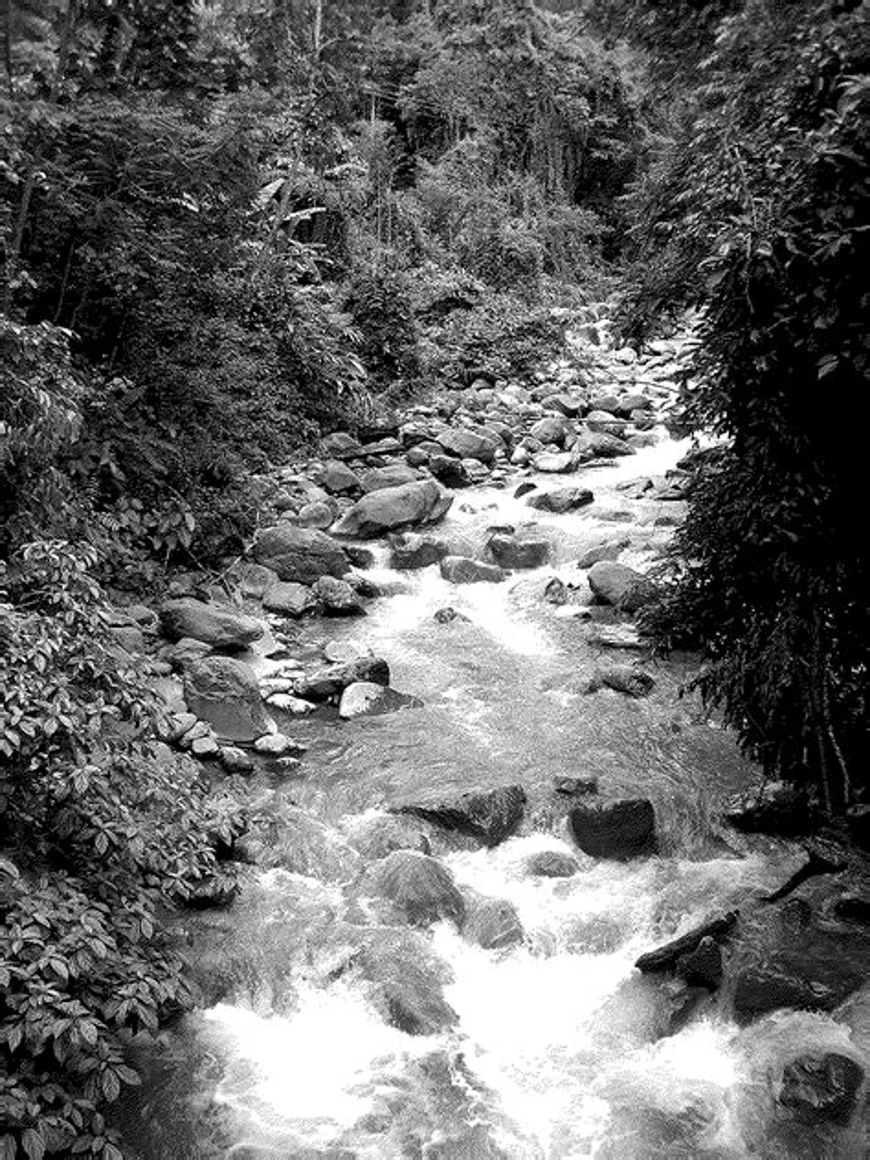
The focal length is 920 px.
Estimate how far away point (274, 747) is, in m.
7.28
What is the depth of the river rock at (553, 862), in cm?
605.9
